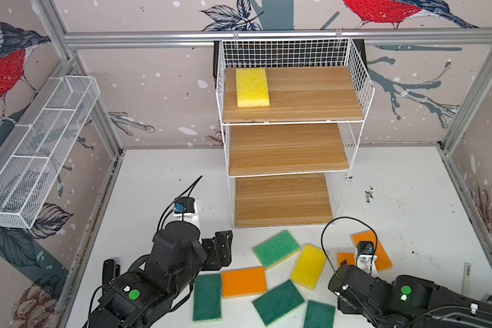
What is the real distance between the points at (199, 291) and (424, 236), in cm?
65.0
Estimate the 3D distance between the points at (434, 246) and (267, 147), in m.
0.55
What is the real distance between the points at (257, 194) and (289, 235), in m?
0.17
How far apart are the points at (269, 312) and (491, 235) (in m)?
0.72
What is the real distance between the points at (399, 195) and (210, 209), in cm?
59.3
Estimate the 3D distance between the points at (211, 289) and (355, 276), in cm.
42.3
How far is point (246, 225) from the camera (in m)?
1.02
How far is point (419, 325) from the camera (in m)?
0.52
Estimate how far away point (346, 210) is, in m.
1.05
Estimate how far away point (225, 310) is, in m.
0.87
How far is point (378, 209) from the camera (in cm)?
106.8
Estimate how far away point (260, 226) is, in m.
1.00
